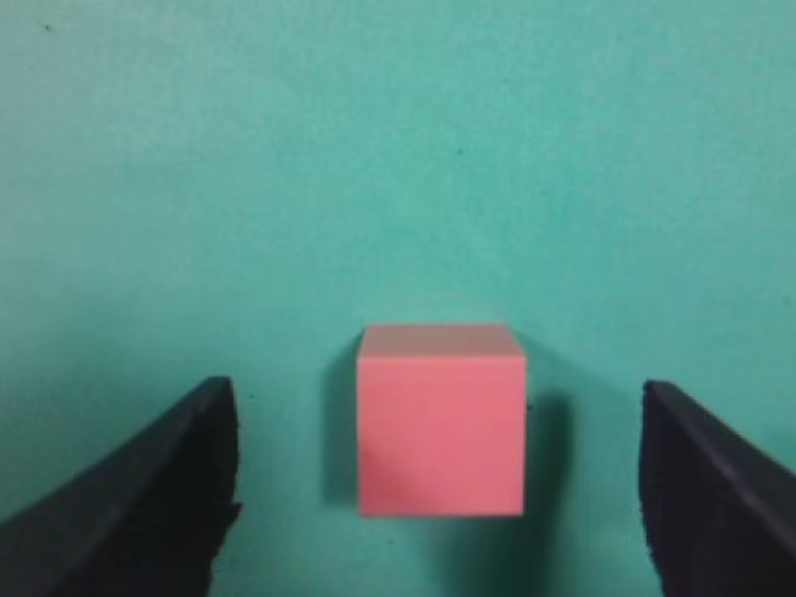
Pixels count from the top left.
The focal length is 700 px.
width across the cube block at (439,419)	34 millimeters
